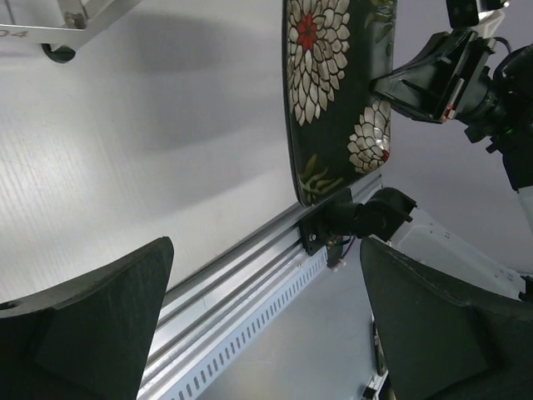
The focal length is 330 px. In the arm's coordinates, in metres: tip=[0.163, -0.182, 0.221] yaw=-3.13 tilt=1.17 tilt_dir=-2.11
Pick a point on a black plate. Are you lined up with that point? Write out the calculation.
Black plate: pixel (337, 41)
Going straight down, the gripper lands at: (73, 227)
Offset right in the image ~ 0.138 m
Offset up in the image ~ 0.161 m
Image right, in the arm's axes = (cos(yaw), sin(yaw)) = (cos(-3.13), sin(-3.13)) = (-1.000, -0.012)
Image up, in the arm's axes = (-sin(yaw), cos(yaw)) = (0.012, -1.000)
Move = offset right * image right + offset up * image up = 0.138 * (-1.000, -0.012) + 0.161 * (0.012, -1.000) = (-0.136, -0.163) m
New position = tip + move = (0.163, -0.182) + (-0.136, -0.163) = (0.027, -0.345) m
Length of the move = sqrt((-0.136)**2 + (-0.163)**2) = 0.212 m
Lined up (within 0.02 m)? 0.212 >= 0.02, so no
